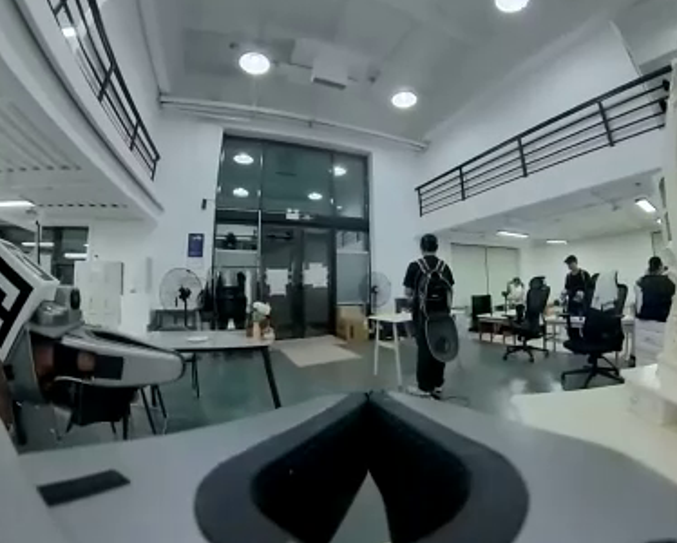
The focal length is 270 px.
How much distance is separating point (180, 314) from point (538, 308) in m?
5.689

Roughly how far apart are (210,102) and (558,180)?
20.812 ft

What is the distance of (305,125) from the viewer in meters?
5.817

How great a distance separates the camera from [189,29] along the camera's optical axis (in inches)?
142.75

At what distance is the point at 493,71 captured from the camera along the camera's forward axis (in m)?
4.030

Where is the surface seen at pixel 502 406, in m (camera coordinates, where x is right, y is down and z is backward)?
(1.428, 1.223, -2.057)

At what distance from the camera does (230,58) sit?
14.439ft

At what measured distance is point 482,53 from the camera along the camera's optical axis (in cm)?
394.9

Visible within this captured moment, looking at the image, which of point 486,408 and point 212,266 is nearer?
point 486,408

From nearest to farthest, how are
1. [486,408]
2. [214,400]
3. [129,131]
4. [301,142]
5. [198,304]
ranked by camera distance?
[486,408] < [214,400] < [129,131] < [198,304] < [301,142]

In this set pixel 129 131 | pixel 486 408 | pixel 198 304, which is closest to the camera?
pixel 486 408

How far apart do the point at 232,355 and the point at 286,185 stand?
145.84 inches

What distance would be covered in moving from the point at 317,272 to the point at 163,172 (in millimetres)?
3767

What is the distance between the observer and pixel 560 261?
6.266 metres

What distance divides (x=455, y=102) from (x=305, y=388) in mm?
6297

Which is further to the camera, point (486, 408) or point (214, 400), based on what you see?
point (214, 400)

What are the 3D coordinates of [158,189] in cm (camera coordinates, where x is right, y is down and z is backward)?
(-351.7, -155.3, -478.2)

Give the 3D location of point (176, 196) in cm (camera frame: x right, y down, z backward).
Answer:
(-317.3, -142.6, -491.5)

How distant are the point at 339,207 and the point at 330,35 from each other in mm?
3600

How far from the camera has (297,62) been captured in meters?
4.461

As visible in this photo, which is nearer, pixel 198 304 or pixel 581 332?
pixel 581 332

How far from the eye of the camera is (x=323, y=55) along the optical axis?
4.310 meters

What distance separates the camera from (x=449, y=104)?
17.418 ft
